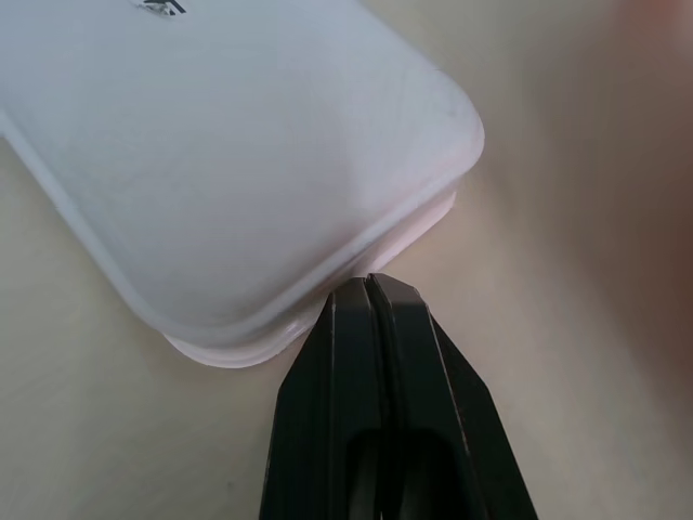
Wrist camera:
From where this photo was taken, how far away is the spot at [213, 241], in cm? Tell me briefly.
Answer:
I'd estimate 8.0cm.
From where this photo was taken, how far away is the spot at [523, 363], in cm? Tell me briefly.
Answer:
I'd estimate 9.6cm.
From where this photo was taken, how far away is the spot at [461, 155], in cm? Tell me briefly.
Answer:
I'd estimate 9.1cm.
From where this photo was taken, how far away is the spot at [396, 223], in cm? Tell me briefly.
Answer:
I'd estimate 8.6cm.
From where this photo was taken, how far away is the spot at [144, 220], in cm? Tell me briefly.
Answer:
I'd estimate 8.2cm.
